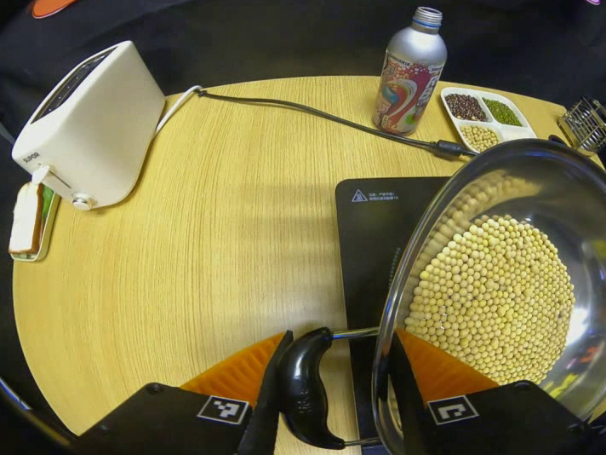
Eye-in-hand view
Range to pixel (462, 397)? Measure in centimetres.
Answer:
6.2cm
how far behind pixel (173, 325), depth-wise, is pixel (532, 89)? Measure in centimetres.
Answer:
12.2cm
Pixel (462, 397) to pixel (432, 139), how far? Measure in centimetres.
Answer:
32.6cm
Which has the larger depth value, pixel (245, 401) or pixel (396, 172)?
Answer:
pixel (396, 172)
